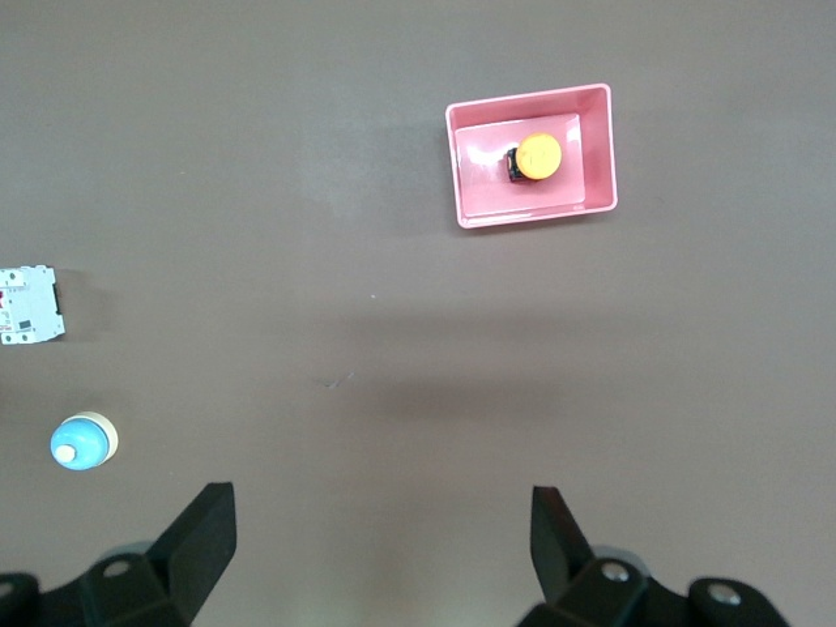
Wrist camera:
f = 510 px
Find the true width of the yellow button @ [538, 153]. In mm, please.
38
